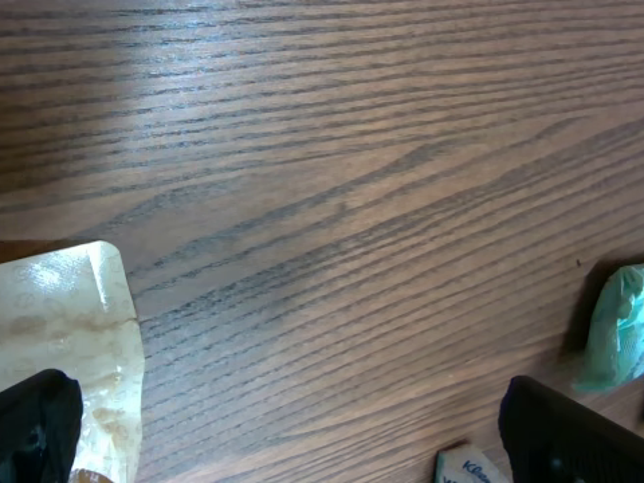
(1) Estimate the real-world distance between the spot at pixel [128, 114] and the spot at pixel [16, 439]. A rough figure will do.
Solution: 9 cm
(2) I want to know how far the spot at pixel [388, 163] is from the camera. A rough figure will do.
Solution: 17 cm
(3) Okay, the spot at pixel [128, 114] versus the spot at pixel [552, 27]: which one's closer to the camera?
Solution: the spot at pixel [128, 114]
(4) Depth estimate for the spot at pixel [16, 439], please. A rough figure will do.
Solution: 7 cm
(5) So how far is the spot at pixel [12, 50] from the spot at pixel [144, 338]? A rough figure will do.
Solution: 10 cm
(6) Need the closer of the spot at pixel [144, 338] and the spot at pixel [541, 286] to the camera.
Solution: the spot at pixel [144, 338]
